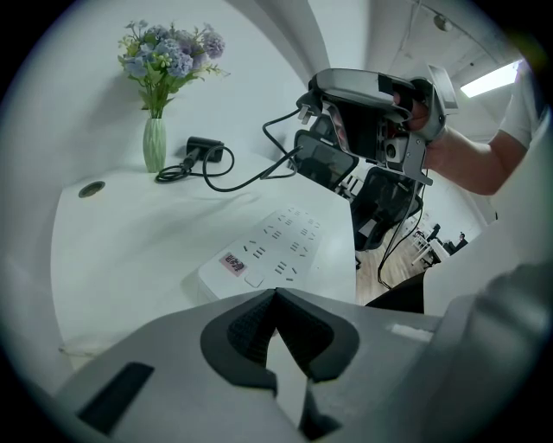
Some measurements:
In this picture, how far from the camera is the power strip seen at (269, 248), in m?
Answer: Approximately 0.151 metres
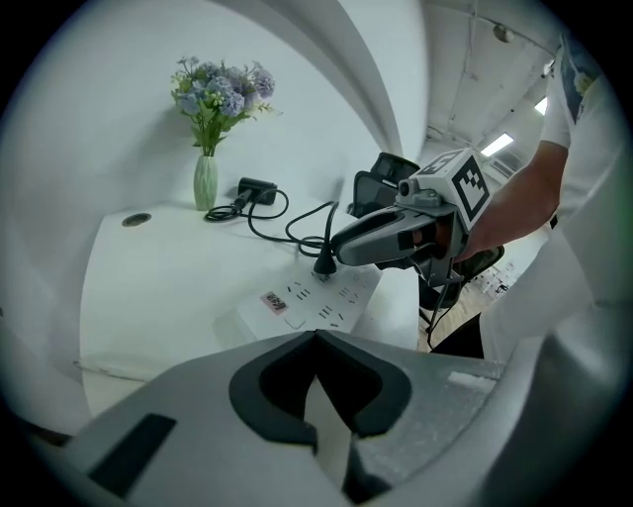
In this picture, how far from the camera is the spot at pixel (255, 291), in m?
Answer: Approximately 0.175 metres
